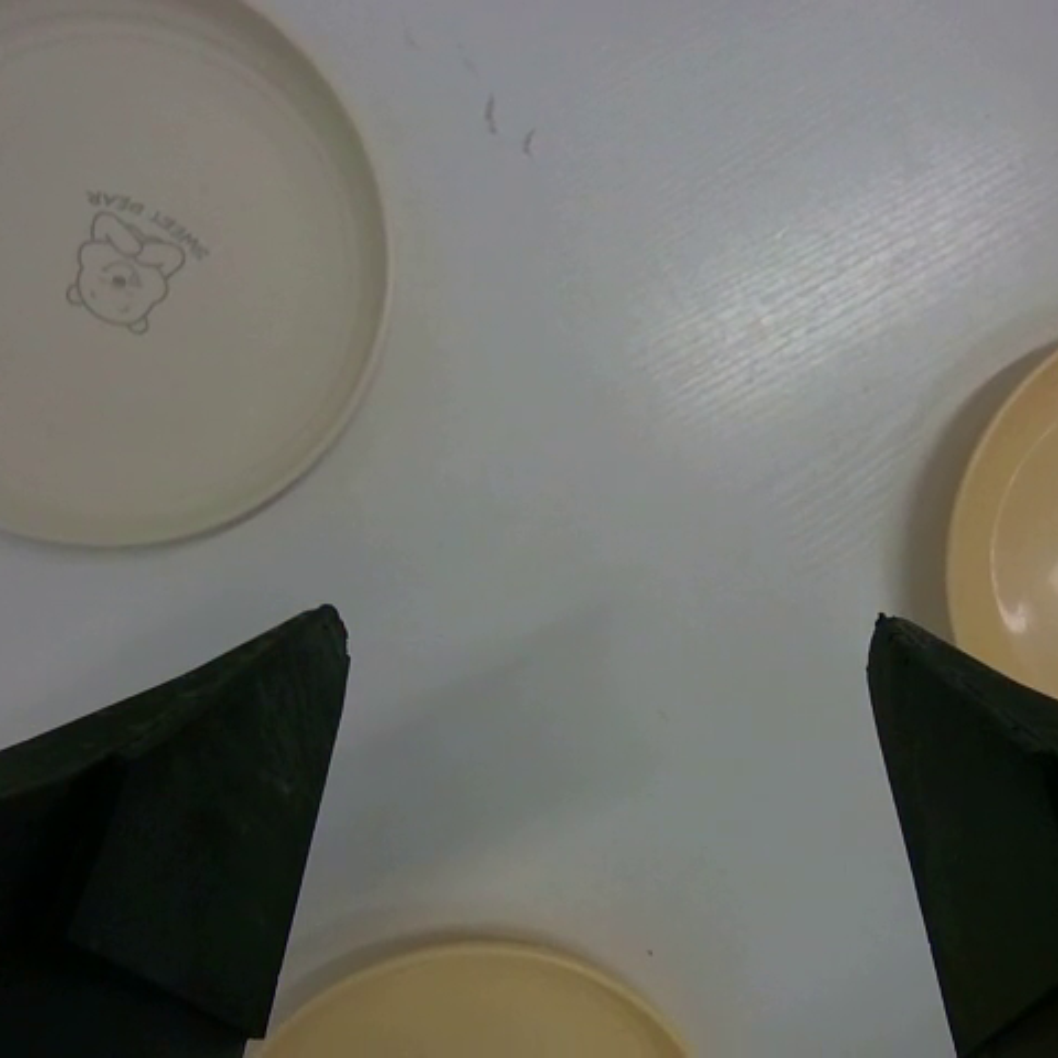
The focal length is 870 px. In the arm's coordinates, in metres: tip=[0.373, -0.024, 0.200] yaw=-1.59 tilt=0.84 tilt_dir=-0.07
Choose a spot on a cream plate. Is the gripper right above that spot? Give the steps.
Cream plate: pixel (168, 274)
Going straight down, the gripper lands at: (610, 563)
Error right in the picture ≈ -0.157 m
Error up in the picture ≈ 0.108 m
Picture right, in the arm's axes = (cos(yaw), sin(yaw)) = (cos(-1.59), sin(-1.59)) = (-0.019, -1.000)
Picture up, in the arm's axes = (-sin(yaw), cos(yaw)) = (1.000, -0.019)
Move = error right * picture right + error up * picture up = -0.157 * (-0.019, -1.000) + 0.108 * (1.000, -0.019) = (0.111, 0.155) m
Goal = tip + move = (0.373, -0.024) + (0.111, 0.155) = (0.484, 0.131) m
Distance to move = sqrt(0.111^2 + 0.155^2) = 0.191 m
Lined up (within 0.02 m)? 0.191 >= 0.02, so no
